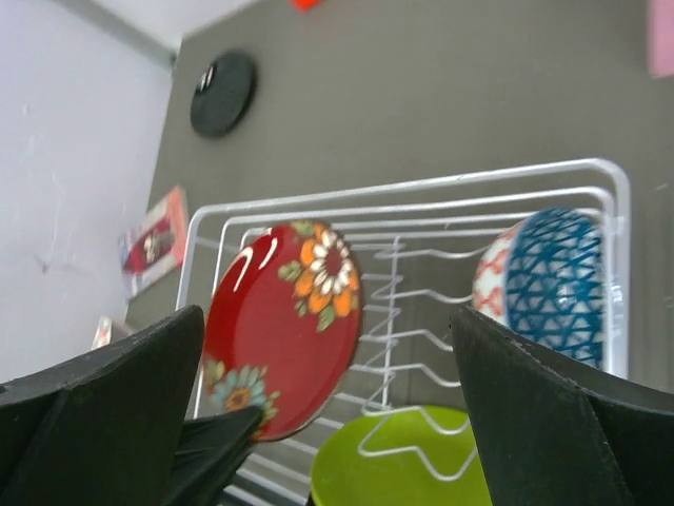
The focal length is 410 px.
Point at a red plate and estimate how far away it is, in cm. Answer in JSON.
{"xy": [286, 308], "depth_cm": 30.5}
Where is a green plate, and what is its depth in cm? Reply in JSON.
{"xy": [348, 479], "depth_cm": 30.5}
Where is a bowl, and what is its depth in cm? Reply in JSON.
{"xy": [555, 253], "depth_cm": 27.5}
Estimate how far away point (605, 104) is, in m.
0.339
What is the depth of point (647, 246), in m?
0.303
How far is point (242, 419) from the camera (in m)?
0.276
